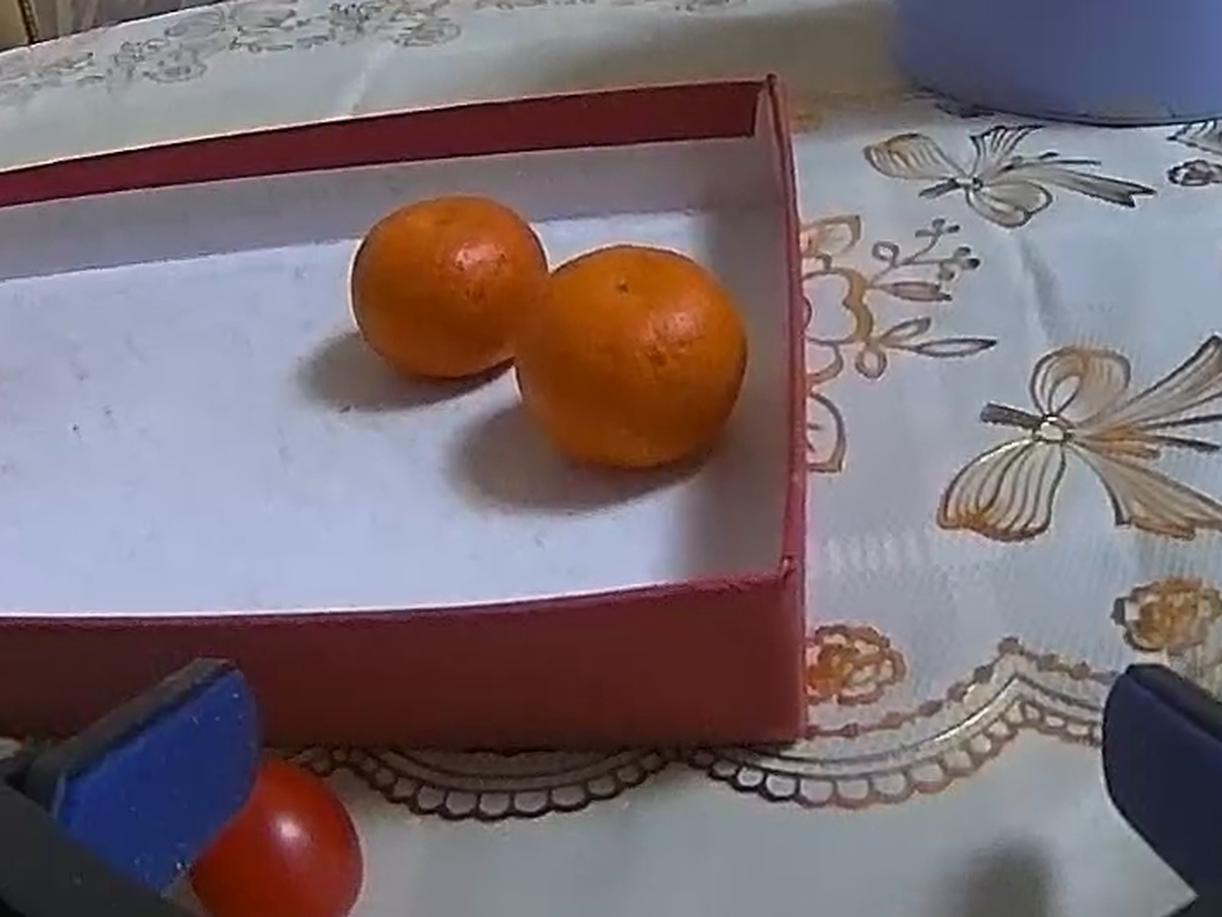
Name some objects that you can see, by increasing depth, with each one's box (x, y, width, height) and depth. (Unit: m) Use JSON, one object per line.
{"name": "orange fruit", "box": [515, 245, 233, 226], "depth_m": 0.227}
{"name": "orange fruit", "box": [350, 195, 196, 186], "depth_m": 0.265}

